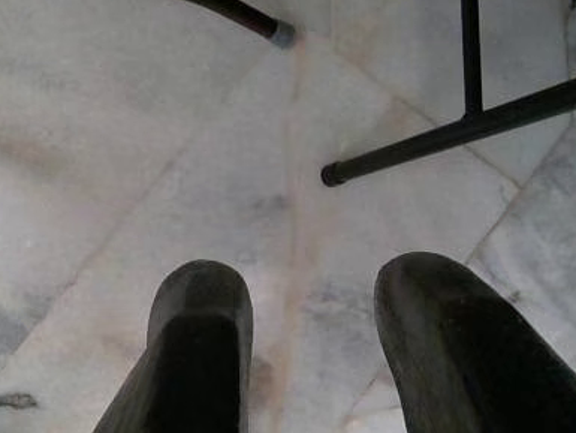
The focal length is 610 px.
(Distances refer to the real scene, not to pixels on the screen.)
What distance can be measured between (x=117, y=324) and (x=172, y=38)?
0.310 metres

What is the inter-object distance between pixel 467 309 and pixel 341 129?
595mm

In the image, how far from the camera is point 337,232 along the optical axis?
64.6cm

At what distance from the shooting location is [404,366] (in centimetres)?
8.9

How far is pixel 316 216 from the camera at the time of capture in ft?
2.123

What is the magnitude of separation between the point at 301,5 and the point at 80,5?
0.781ft

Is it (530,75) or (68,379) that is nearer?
(68,379)

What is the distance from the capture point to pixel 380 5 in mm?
683

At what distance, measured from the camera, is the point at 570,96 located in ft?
1.408

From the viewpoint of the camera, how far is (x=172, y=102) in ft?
2.136

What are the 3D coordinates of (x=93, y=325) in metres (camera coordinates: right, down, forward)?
(-0.202, 0.113, 0.610)

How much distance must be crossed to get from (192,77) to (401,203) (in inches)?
10.21

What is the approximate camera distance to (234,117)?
655 mm

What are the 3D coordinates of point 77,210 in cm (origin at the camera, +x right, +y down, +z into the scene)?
(-22.2, -0.7, 62.7)

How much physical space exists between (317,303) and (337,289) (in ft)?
0.081

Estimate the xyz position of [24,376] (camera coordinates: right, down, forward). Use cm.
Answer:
(-27.2, 16.5, 59.6)

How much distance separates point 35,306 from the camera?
608 millimetres

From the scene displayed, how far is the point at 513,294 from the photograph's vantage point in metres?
0.655

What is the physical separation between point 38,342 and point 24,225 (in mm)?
123
